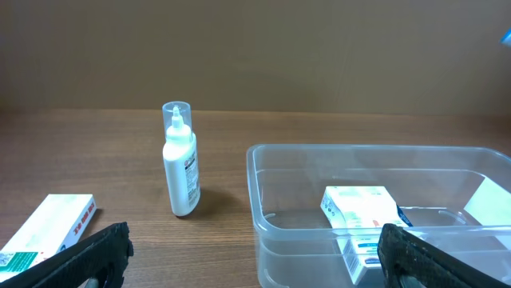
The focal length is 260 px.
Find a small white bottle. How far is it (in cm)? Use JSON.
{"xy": [180, 148], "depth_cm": 28.6}
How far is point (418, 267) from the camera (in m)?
0.072
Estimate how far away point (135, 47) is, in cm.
53.7
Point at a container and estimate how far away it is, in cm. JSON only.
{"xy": [445, 183], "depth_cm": 34.2}
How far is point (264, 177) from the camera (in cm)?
31.2
